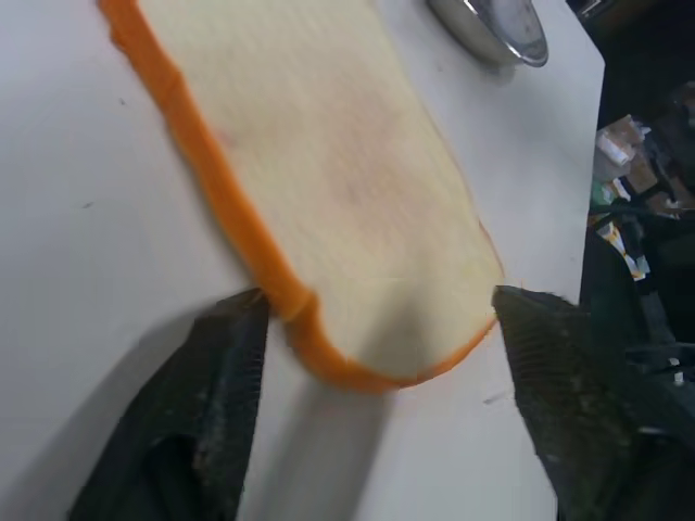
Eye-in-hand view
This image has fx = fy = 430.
Query: The spot at pixel (290,472) or the spot at pixel (197,423), farther from camera?
Result: the spot at pixel (290,472)
Query: From the camera, how far is the spot at pixel (223,409)?
Result: 6.9 cm
Query: Tell me how much more distant the spot at pixel (460,17) is than the spot at pixel (303,292).
Result: 14.0 cm
Query: Does the spot at pixel (375,474) or the spot at pixel (182,426) sit farther from the camera?
Result: the spot at pixel (375,474)
